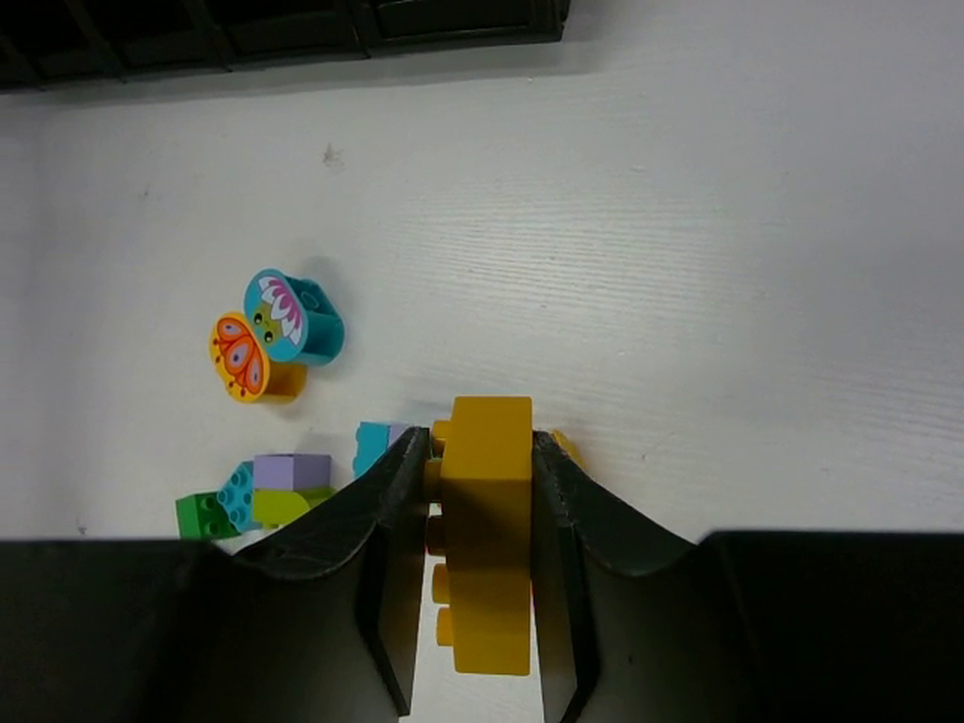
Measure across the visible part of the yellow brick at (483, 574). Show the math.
True size ~ 6.7 cm
Endpoints: (483, 398), (483, 674)
Size in pixels = 674 - 398 = 276 px
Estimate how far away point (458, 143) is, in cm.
34.2
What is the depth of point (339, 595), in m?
0.061
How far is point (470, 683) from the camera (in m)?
0.304
